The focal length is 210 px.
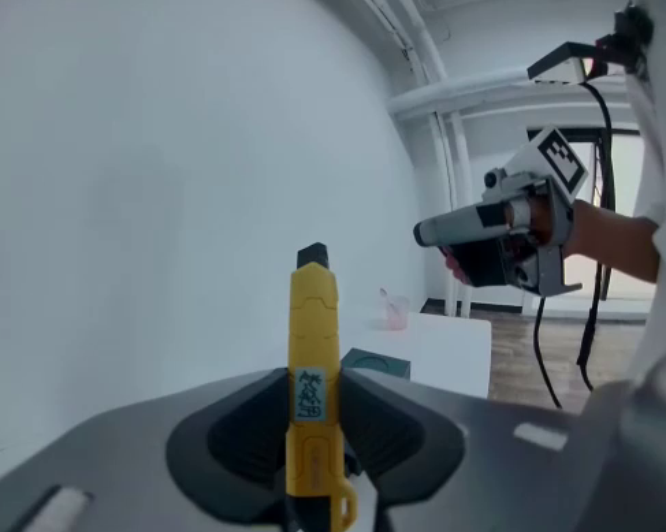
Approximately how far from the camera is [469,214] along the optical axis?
15.8 centimetres

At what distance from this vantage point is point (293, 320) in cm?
10.8

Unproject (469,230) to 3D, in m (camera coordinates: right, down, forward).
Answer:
(0.116, -0.031, 0.159)

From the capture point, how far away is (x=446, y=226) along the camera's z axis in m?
0.17

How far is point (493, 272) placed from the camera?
0.19 meters

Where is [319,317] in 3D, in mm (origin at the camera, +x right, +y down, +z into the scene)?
(-7, 28, 109)

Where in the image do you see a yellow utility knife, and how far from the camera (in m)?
(313, 335), 0.106 m

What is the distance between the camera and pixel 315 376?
10.0cm

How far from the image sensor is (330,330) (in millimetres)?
109

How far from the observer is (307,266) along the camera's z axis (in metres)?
0.12

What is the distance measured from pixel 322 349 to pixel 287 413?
41 mm

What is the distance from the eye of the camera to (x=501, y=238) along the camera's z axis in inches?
7.10

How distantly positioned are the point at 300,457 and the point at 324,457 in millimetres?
13

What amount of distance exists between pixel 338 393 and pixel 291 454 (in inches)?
1.75
